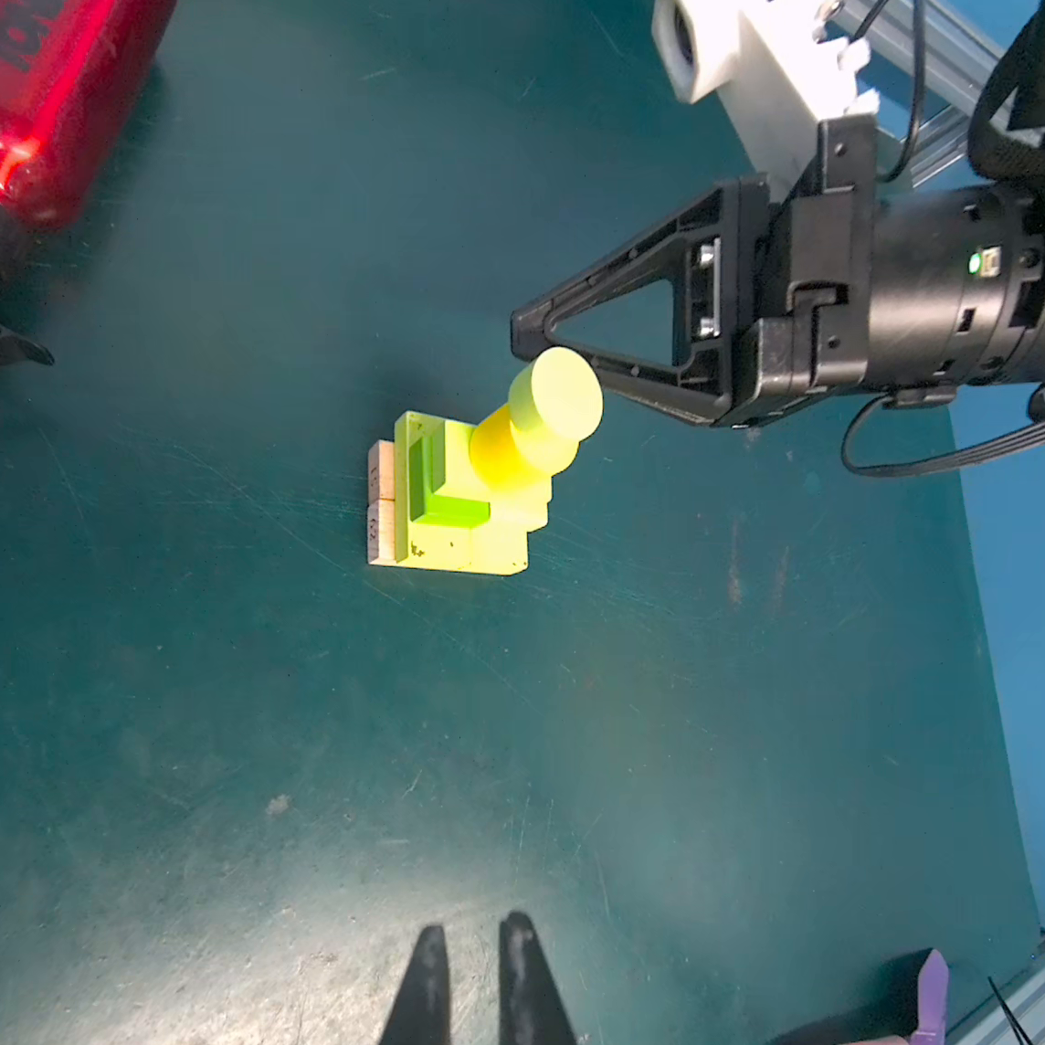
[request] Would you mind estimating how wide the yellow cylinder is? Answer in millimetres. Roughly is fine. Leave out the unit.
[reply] 29
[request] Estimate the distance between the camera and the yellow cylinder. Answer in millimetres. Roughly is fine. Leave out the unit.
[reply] 217
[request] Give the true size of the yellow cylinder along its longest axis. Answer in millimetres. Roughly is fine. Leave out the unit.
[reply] 55
